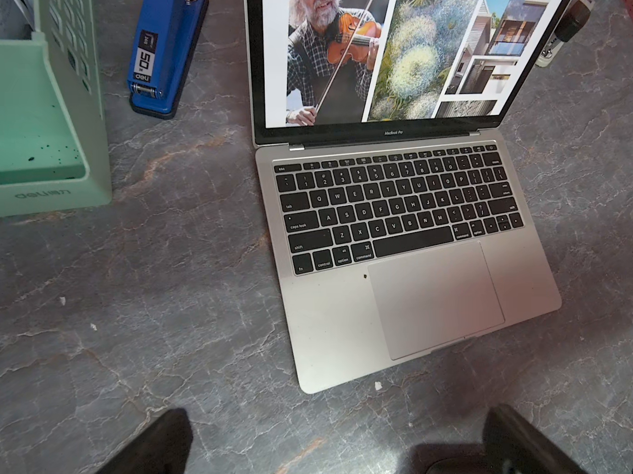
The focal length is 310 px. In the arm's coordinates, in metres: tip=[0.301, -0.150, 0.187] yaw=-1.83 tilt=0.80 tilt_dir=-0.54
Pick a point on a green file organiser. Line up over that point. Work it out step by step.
Green file organiser: pixel (3, 130)
Spot straight below the gripper: (279, 373)
Gap right in the picture ≈ -0.219 m
Gap up in the picture ≈ 0.172 m
Picture right, in the arm's axes = (cos(yaw), sin(yaw)) = (cos(-1.83), sin(-1.83)) = (-0.256, -0.967)
Picture up, in the arm's axes = (-sin(yaw), cos(yaw)) = (0.967, -0.256)
Move = gap right × picture right + gap up × picture up = -0.219 × (-0.256, -0.967) + 0.172 × (0.967, -0.256) = (0.222, 0.168) m
Target = tip + move = (0.301, -0.150) + (0.222, 0.168) = (0.523, 0.018) m
Length of the move = √(0.222² + 0.168²) = 0.278 m
Lined up to begin with (within 0.02 m)? 0.278 ≥ 0.02, so no
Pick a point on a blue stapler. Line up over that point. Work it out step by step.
Blue stapler: pixel (174, 0)
Spot straight below the gripper: (279, 373)
Gap right in the picture ≈ -0.108 m
Gap up in the picture ≈ 0.287 m
Picture right, in the arm's axes = (cos(yaw), sin(yaw)) = (cos(-1.83), sin(-1.83)) = (-0.256, -0.967)
Picture up, in the arm's axes = (-sin(yaw), cos(yaw)) = (0.967, -0.256)
Move = gap right × picture right + gap up × picture up = -0.108 × (-0.256, -0.967) + 0.287 × (0.967, -0.256) = (0.305, 0.031) m
Target = tip + move = (0.301, -0.150) + (0.305, 0.031) = (0.606, -0.119) m
Length of the move = √(0.305² + 0.031²) = 0.307 m
Lined up to begin with (within 0.02 m)? 0.307 ≥ 0.02, so no
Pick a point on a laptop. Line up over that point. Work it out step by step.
Laptop: pixel (391, 65)
Spot straight below the gripper: (279, 373)
Gap right in the picture ≈ 0.080 m
Gap up in the picture ≈ 0.250 m
Picture right, in the arm's axes = (cos(yaw), sin(yaw)) = (cos(-1.83), sin(-1.83)) = (-0.256, -0.967)
Picture up, in the arm's axes = (-sin(yaw), cos(yaw)) = (0.967, -0.256)
Move = gap right × picture right + gap up × picture up = 0.080 × (-0.256, -0.967) + 0.250 × (0.967, -0.256) = (0.221, -0.141) m
Target = tip + move = (0.301, -0.150) + (0.221, -0.141) = (0.522, -0.291) m
Length of the move = √(0.221² + (-0.141)²) = 0.262 m
Lined up to begin with (within 0.02 m)? 0.262 ≥ 0.02, so no
